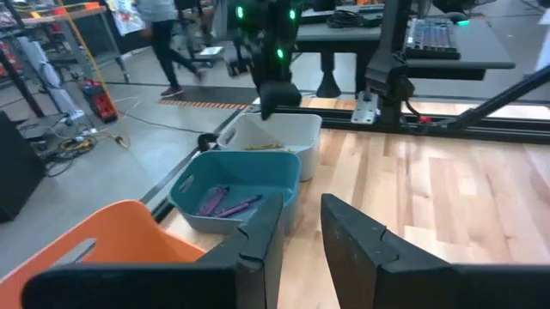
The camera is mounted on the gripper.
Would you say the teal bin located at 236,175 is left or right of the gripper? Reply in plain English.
Left!
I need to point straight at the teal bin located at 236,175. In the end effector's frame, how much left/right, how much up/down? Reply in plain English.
Move 9.1 cm to the left and 16.3 cm down.
